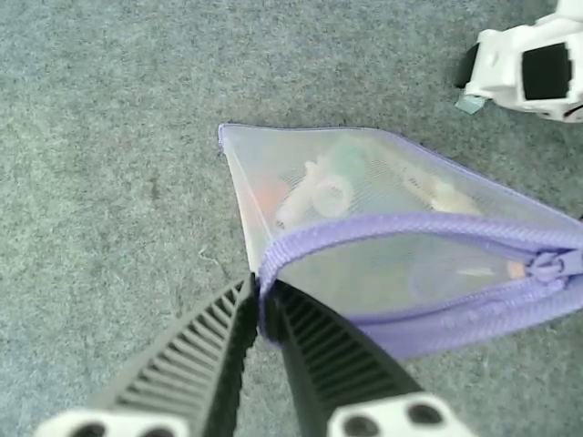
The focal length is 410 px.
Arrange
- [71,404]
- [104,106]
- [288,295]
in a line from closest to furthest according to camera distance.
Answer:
[288,295] → [71,404] → [104,106]

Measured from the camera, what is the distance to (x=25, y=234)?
0.30 m

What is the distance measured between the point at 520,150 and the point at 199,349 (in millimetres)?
317

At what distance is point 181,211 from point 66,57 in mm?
153

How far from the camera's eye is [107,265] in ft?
0.98

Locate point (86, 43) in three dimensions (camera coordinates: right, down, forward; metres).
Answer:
(-0.160, -0.138, 0.324)

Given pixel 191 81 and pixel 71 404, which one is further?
pixel 191 81

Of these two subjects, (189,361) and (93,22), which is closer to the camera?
(189,361)

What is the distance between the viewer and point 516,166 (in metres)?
0.32

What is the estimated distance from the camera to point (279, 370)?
0.963ft

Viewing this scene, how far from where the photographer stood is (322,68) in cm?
32.9

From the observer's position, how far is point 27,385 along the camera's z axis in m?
0.28

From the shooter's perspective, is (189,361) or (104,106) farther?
(104,106)

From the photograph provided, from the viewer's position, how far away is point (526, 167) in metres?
0.32

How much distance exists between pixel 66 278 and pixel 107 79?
15.3cm

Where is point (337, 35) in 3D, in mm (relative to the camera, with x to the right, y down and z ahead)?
(39, -148, 333)

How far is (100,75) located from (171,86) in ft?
0.18

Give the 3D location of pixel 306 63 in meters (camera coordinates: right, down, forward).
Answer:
(0.013, -0.124, 0.329)

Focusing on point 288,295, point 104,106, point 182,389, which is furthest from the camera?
point 104,106

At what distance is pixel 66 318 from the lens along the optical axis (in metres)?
0.29

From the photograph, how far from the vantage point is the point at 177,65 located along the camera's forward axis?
0.32 metres

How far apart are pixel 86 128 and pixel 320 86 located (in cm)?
18.3

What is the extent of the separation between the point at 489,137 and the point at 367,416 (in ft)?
1.01
